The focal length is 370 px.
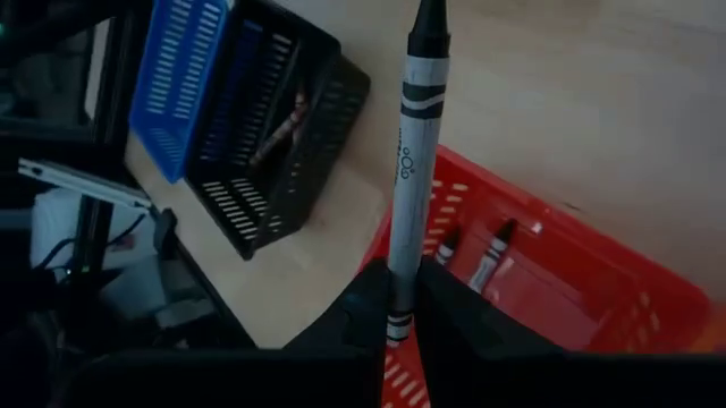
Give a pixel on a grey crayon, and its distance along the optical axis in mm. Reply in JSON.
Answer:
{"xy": [411, 149], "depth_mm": 76}

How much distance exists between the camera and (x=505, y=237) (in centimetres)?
19.0

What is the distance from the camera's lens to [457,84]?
8.21 inches

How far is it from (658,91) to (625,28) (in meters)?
0.03

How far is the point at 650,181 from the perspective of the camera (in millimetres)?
156

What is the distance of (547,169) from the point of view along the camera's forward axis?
0.18 meters

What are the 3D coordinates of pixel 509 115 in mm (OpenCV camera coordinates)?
(75, -47, 192)

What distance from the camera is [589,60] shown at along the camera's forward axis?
16.9 centimetres

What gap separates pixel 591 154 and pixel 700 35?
0.06 m

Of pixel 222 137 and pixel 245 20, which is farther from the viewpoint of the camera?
pixel 222 137

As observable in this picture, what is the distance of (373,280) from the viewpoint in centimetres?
8.5

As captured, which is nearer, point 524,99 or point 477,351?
point 477,351

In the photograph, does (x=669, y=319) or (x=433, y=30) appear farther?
(x=669, y=319)

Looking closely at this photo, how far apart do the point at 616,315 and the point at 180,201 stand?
1.344 feet

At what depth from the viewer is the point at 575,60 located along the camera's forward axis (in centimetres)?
17.2

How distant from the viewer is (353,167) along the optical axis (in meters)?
0.26

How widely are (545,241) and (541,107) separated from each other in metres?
0.07

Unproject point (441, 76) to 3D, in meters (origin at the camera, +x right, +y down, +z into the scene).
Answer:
(0.014, -0.024, 0.070)
